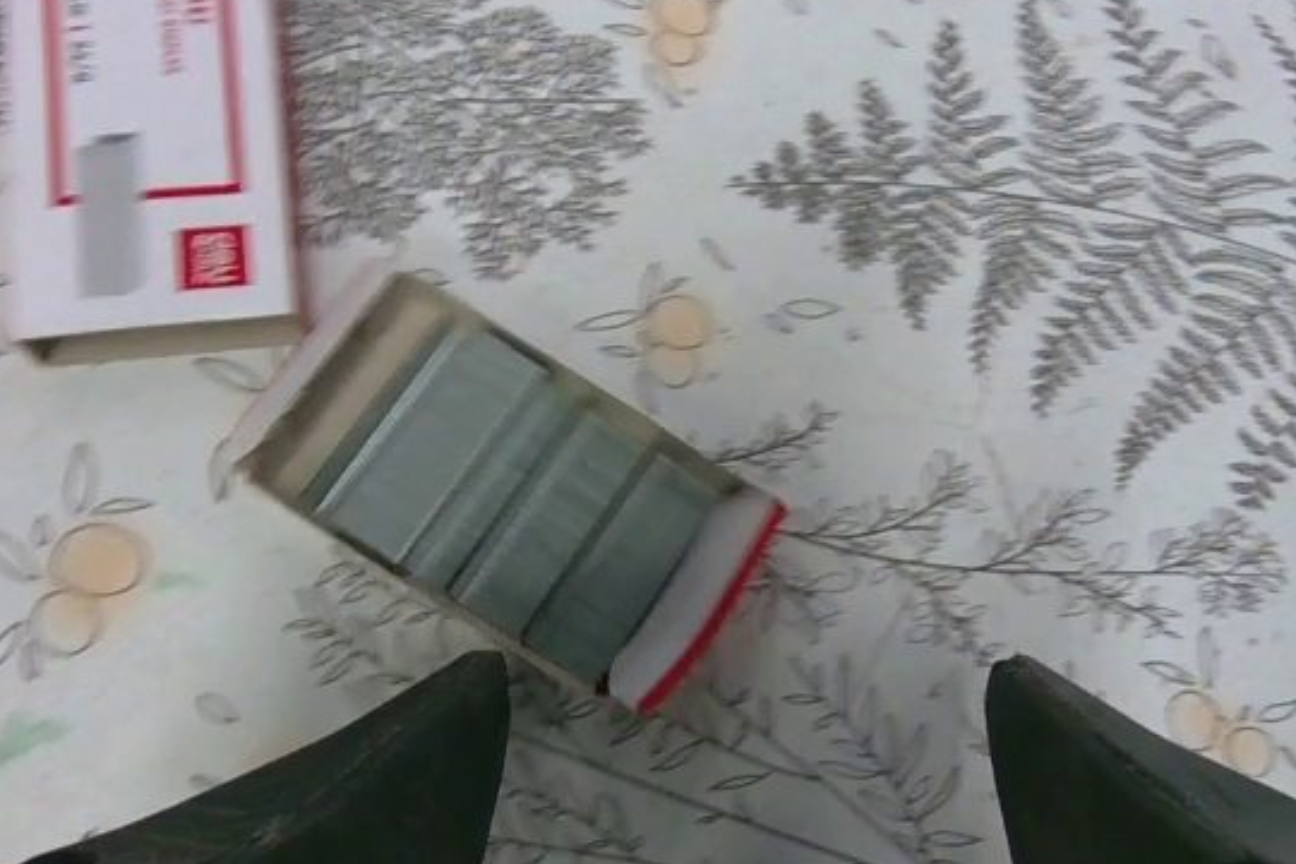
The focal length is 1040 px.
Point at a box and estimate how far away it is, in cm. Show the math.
Pixel: (152, 200)
Edges: (14, 166), (287, 159)
Apparent size = √((287 - 14)² + (166 - 159)²) = 273 px
Real size ≈ 3.9 cm
Depth = focal length × real size / apparent size = 1040 × 3.9 / 273 = 14.9 cm
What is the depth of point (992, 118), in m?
0.19
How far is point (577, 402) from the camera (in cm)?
16.3
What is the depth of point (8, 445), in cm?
15.2
